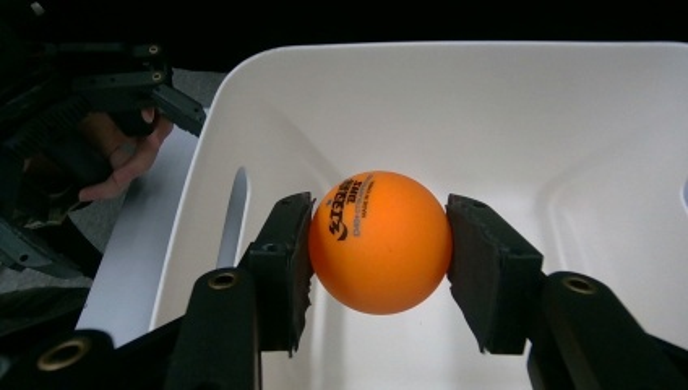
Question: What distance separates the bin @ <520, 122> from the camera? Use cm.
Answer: It's about 23.2 cm away.

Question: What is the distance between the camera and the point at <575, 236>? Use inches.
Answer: It's 10.7 in away.

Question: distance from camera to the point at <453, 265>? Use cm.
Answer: Roughly 9.1 cm.

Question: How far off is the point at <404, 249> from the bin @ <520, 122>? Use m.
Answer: About 0.193 m apart.

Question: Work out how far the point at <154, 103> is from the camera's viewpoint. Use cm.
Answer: I'd say 20.7 cm.

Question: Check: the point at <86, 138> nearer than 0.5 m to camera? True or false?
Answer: True.

